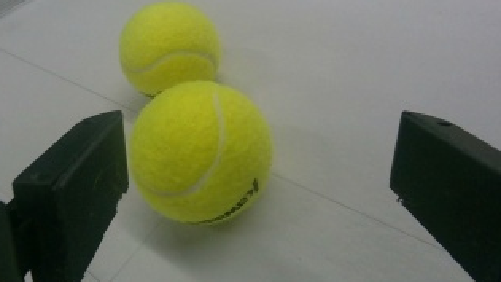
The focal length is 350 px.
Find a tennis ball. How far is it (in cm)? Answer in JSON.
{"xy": [201, 144], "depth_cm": 13.8}
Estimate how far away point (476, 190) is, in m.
0.072
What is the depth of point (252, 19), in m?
0.308
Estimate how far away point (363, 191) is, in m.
0.173
